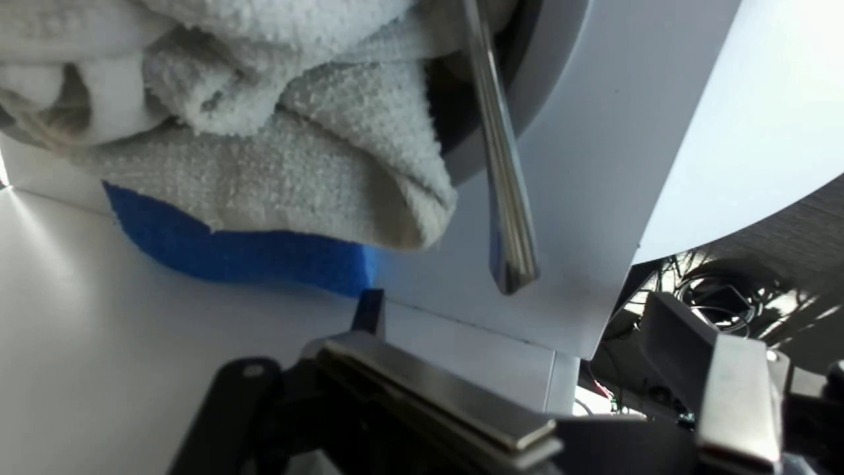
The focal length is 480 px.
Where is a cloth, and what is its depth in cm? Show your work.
Location: (297, 150)
Endpoints: (18, 124), (431, 124)
Size in pixels = 431 - 18 = 413 px
Real size ~ 12.7 cm
Depth = focal length * real size / size in pixels = 480 * 12.7 / 413 = 14.8 cm
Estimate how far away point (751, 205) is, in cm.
56.2
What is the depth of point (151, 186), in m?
0.153
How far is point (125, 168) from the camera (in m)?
0.152
